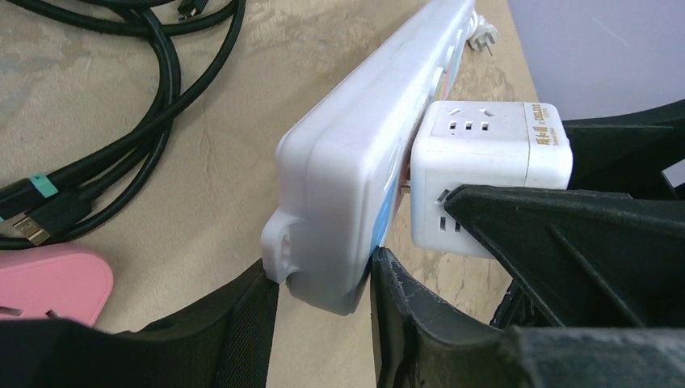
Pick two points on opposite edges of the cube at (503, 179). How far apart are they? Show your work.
Physical size ≈ 5.6 cm
Edge pixels: (410, 178), (568, 181)
Size in the image = √((568 - 410)² + (181 - 178)²) = 158 px
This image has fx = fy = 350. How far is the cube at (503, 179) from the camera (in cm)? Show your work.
Distance from the camera = focal length · physical size / size in the image = 350 · 5.6 / 158 = 12.4 cm
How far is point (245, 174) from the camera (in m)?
0.222
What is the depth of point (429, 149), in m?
0.134
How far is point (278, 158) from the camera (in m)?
0.097
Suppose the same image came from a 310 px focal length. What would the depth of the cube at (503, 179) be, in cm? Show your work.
Distance from the camera = focal length · physical size / size in the image = 310 · 5.6 / 158 = 11.0 cm
